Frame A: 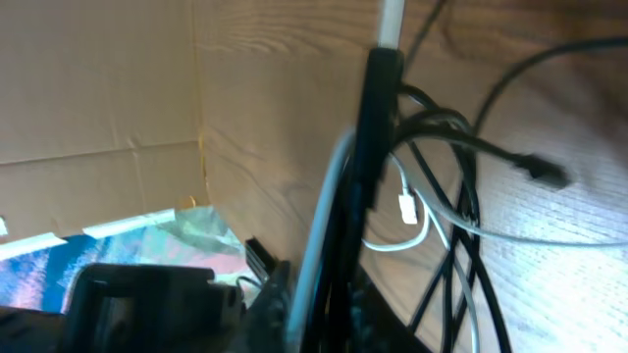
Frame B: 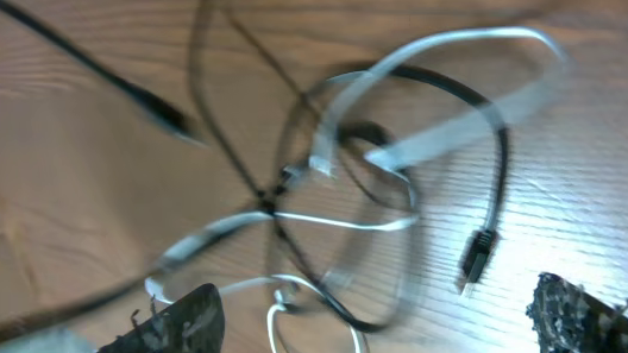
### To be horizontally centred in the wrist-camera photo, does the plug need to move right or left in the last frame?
Left.

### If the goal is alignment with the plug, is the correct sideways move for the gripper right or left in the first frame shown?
Right.

